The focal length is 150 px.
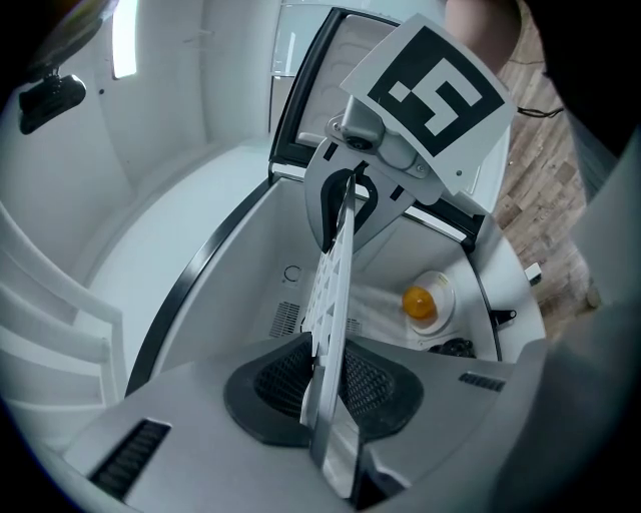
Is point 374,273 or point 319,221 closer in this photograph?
point 319,221

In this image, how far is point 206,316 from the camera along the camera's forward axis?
12.4 cm

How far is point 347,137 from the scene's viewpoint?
0.289ft

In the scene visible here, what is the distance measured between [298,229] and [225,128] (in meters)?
2.864

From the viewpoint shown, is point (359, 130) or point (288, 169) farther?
point (288, 169)

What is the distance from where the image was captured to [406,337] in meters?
0.311

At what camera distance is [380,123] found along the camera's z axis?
7.4 cm

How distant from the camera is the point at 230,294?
0.553 ft

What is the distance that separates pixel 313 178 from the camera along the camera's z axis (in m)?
0.131

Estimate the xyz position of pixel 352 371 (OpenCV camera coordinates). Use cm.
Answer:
(1.8, 6.6, 7.5)

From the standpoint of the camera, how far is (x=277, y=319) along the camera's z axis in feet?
1.024

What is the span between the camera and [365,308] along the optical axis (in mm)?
350

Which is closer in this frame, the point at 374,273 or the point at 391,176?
the point at 391,176

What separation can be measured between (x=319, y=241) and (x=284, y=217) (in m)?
0.165

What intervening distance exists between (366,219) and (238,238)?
138 millimetres

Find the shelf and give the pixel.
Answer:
[335,291]

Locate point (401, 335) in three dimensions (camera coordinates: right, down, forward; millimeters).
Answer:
(194, 188, 314)

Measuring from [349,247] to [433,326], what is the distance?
314mm
